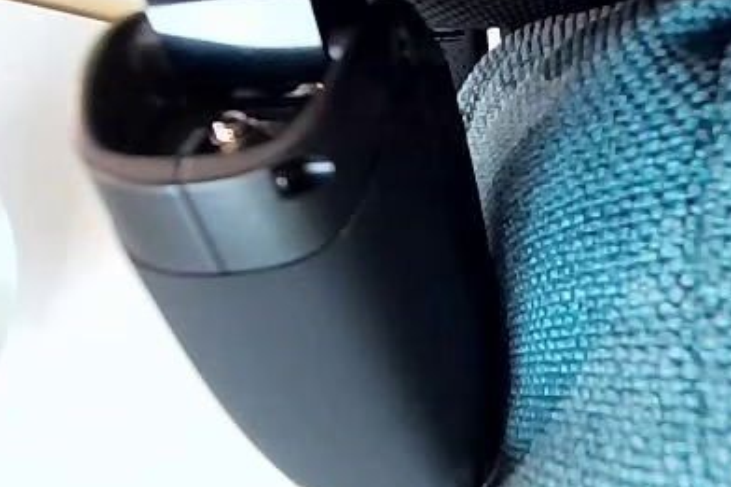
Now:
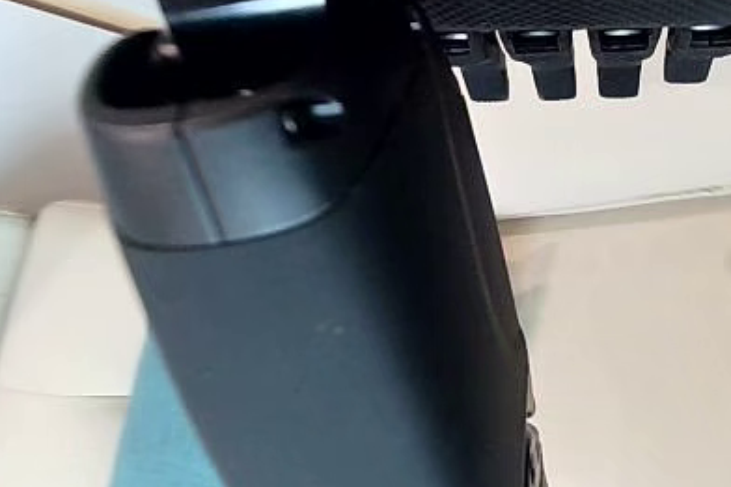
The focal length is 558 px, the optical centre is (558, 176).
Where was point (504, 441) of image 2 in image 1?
on the gripper
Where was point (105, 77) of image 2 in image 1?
on the gripper
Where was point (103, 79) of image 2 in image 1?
on the gripper
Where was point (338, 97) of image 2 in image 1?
on the gripper
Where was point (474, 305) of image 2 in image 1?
on the gripper
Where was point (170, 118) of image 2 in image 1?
on the gripper
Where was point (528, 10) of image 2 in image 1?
on the gripper
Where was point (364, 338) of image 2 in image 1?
on the gripper
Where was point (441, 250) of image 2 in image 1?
on the gripper
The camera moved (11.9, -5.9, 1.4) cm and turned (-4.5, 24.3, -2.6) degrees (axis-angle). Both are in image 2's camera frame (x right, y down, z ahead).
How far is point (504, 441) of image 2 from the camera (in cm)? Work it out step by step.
Match in image 1: it moves with the camera, so can't triangulate
Depth by eye ≈ 7.2 cm
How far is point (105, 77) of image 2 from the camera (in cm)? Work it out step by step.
Match in image 1: it moves with the camera, so can't triangulate
Depth by eye ≈ 5.1 cm
